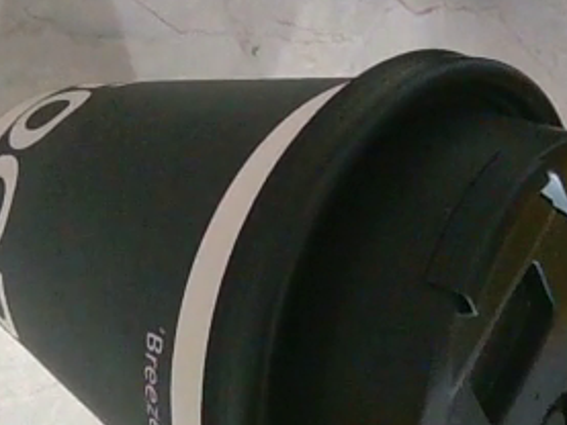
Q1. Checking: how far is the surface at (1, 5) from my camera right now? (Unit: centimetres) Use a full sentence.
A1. The surface at (1, 5) appears at a camera distance of 17.6 centimetres.

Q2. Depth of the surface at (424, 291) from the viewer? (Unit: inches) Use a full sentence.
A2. The depth of the surface at (424, 291) is 3.9 inches.

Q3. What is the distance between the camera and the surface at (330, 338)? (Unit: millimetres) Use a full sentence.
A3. Measured from the camera, the surface at (330, 338) is 103 millimetres away.

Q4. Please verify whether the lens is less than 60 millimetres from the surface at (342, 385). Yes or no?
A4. no

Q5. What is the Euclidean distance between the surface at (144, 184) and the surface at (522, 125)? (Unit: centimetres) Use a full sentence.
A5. Measured in 3D, the distance from the surface at (144, 184) to the surface at (522, 125) is 5.7 centimetres.

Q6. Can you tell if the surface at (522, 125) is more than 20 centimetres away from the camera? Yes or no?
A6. no

